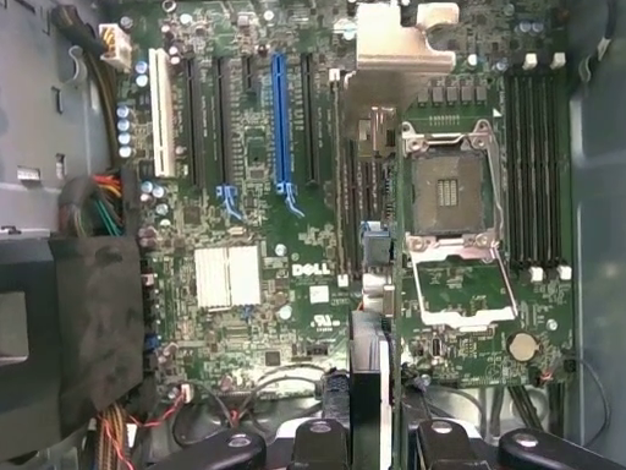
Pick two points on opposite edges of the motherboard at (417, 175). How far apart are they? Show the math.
Real size ≈ 30.2 cm
Opposite edges: (141, 183), (568, 171)
Apparent size = √((568 − 141)² + (183 − 171)²) = 427 px
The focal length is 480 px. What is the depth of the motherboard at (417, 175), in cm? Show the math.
Distance = focal length × real size / apparent size = 480 × 30.2 / 427 = 33.9 cm
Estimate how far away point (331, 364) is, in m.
0.347
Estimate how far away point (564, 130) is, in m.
0.344
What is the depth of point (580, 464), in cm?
8.9
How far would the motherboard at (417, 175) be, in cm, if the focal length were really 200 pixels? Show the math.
Distance = focal length × real size / apparent size = 200 × 30.2 / 427 = 14.1 cm
